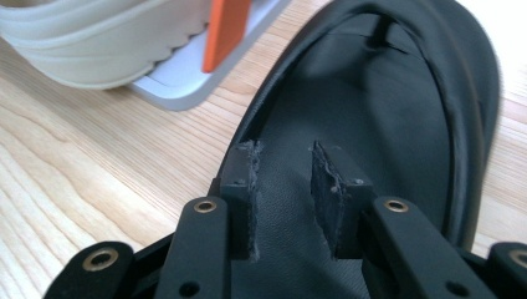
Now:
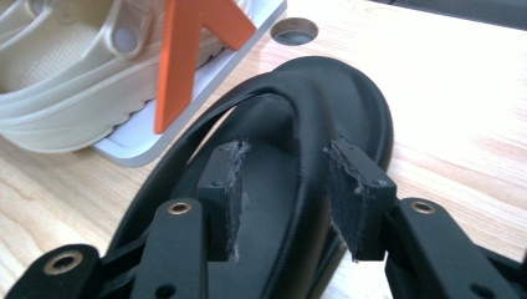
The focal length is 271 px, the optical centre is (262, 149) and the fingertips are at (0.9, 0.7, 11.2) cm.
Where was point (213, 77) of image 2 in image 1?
[266, 12]
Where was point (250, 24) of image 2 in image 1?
out of view
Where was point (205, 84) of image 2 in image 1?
[258, 19]
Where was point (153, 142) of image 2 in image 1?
[200, 82]
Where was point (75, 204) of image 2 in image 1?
[113, 149]
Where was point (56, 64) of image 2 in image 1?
out of view
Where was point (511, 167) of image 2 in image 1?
out of view
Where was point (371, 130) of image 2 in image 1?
[480, 79]
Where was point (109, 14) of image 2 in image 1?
out of view
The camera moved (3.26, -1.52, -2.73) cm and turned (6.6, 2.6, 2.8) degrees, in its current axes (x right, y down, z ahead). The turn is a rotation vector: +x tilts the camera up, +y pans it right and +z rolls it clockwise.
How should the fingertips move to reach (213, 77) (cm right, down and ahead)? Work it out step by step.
In image 1: (266, 12)
Lens distortion: small
Without the rotation = (266, 12) rotated by (-6.6, -2.6, -2.8) degrees = (248, 49)
Disparity in x = 248 - 213 = 35 px
Pixels from centre = 248 - 262 = -14 px
Depth = (focal length · move right - pixels from centre · move ahead) / disparity = (271 · 3.26 - (-14) · (-2.73)) / 35 = (883.46 - 38.22) / 35 = 845.24 / 35 = 24.1 cm
Right of the camera = (x - centre x) · depth / focal length = (213 - 262) · 24.1 / 271 = -4.4 cm
Down from the camera = (y - centre y) · depth / focal length = (77 - 149) · 24.1 / 271 = -6.4 cm
Offset = (right, down, depth) - fingertips = (-4.4, -6.4, 24.1) - (0.9, 0.7, 11.2) = (-5.3, -7.1, 12.9) cm
If I closed now, would that point be between the fingertips? no
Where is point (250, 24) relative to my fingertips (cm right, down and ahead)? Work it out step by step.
In image 1: out of view, so can't triangulate
Depth by eye ≈ 25.2 cm
Right of the camera = (x - centre x) · depth / focal length = (250 - 262) · 25.2 / 271 = -1.1 cm
Down from the camera = (y - centre y) · depth / focal length = (24 - 149) · 25.2 / 271 = -11.6 cm
Offset = (right, down, depth) - fingertips = (-1.1, -11.6, 25.2) - (0.9, 0.7, 11.2) = (-2.0, -12.3, 14.0) cm
If I closed now, would that point be between the fingertips? no
